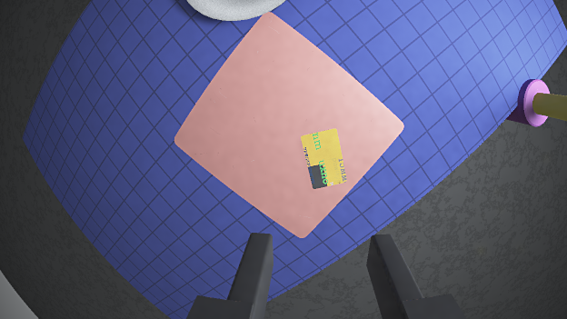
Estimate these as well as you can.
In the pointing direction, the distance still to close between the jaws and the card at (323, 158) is 25.0 cm.
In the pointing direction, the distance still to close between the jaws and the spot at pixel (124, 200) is 24.8 cm.
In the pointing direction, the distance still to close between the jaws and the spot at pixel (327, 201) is 25.2 cm.
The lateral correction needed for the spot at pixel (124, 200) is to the left.
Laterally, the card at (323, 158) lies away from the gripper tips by 1.6 cm right.
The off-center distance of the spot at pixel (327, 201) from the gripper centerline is 2.3 cm right.
